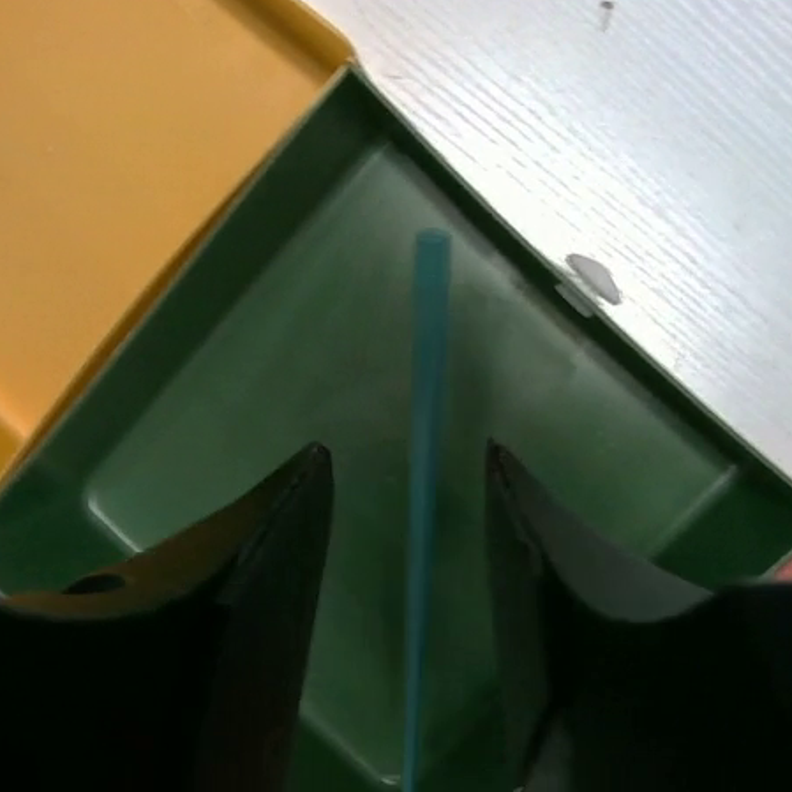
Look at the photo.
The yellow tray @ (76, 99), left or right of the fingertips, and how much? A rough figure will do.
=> 13 cm left
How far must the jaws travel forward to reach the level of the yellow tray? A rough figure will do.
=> Approx. 16 cm
